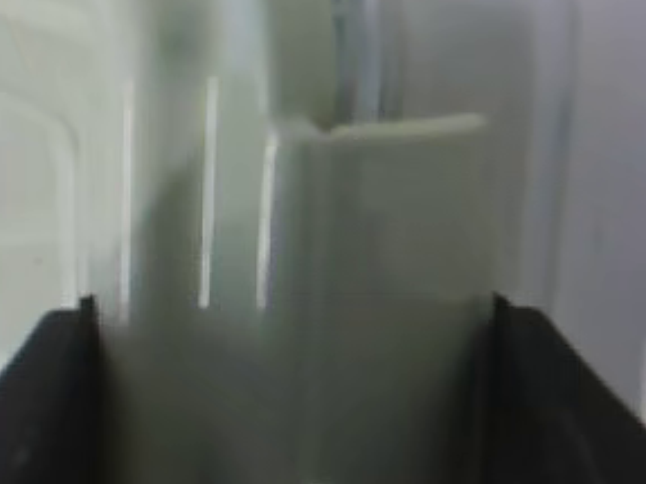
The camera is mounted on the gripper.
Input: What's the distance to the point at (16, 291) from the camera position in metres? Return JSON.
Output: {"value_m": 0.131}
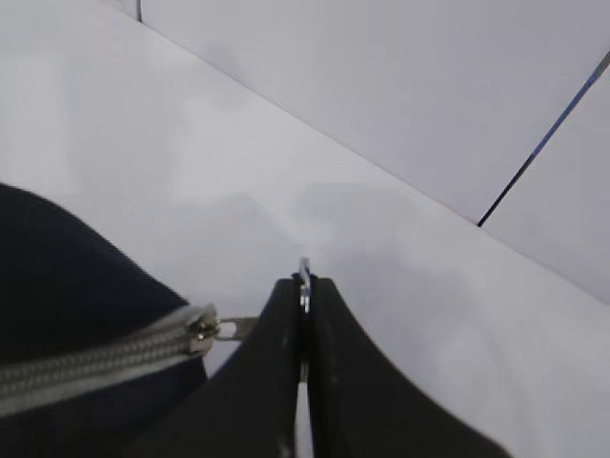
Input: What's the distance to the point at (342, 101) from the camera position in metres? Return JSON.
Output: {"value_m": 0.419}
